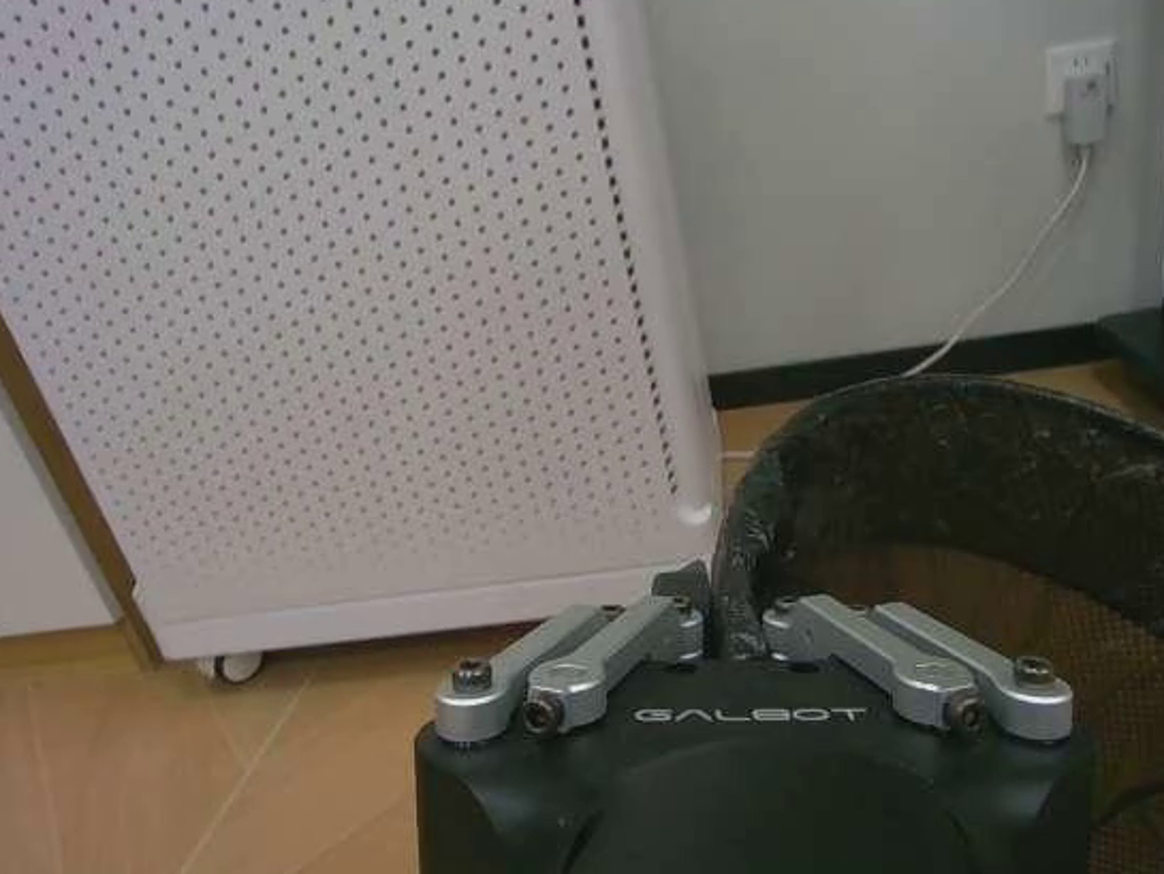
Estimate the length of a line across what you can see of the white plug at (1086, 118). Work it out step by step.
True span: about 8.7 cm
Edge pixels: (1086, 73), (1086, 146)
Span in pixels = 146 - 73 = 73 px
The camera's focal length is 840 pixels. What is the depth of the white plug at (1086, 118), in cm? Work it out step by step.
Distance = focal length * true span / span in pixels = 840 * 8.7 / 73 = 100.1 cm
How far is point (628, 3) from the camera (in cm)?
65.0
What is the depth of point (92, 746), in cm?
80.9
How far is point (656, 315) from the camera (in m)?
0.672
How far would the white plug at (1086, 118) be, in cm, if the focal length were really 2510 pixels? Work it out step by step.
Distance = focal length * true span / span in pixels = 2510 * 8.7 / 73 = 299.1 cm
